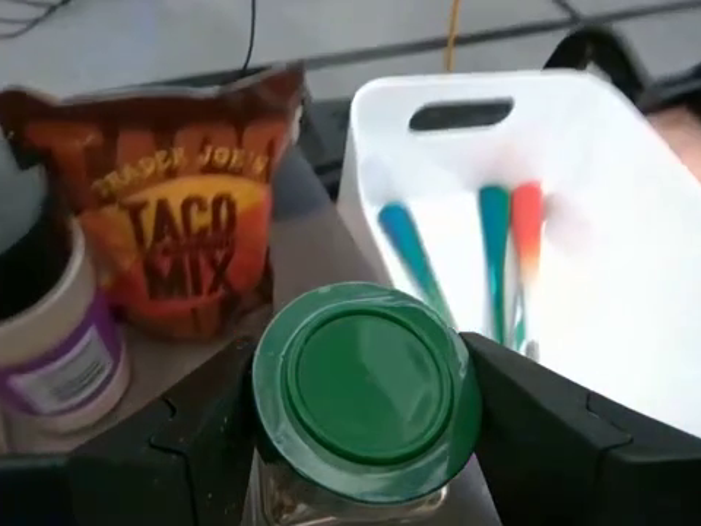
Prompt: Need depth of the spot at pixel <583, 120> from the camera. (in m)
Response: It's roughly 0.241 m from the lens.

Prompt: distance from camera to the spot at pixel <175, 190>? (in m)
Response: Estimated at 0.133 m.

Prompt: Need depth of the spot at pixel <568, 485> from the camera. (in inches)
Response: It's roughly 2.7 in from the lens.

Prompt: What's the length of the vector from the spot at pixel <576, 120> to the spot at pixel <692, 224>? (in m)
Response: roughly 0.073 m

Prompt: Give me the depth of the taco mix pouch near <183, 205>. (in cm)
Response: I'd say 13.8 cm.

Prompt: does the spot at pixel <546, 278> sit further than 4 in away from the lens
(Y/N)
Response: Y.

